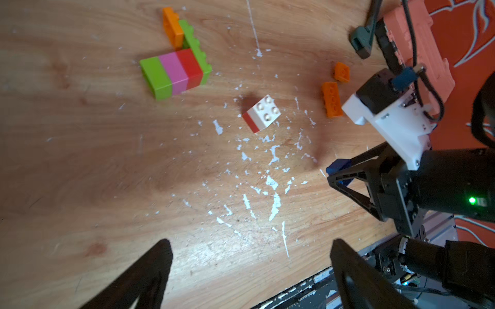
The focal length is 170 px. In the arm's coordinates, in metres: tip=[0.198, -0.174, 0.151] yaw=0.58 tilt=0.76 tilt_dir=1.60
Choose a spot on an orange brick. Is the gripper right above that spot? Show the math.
Orange brick: at (329, 88)
Where the gripper would land: (201, 209)
Offset right in the image ≈ 0.227 m
Offset up in the image ≈ 0.193 m
Image right, in the arm's axes = (cos(yaw), sin(yaw)) = (cos(0.58), sin(0.58)) = (0.836, 0.548)
Image up, in the arm's axes = (-sin(yaw), cos(yaw)) = (-0.548, 0.836)
Move = offset right × image right + offset up × image up = 0.227 × (0.836, 0.548) + 0.193 × (-0.548, 0.836) = (0.084, 0.286) m
Target = tip + move = (0.198, -0.174) + (0.084, 0.286) = (0.282, 0.112) m
Length of the move = √(0.084² + 0.286²) = 0.298 m
Lined up (within 0.02 m)? 0.298 ≥ 0.02, so no
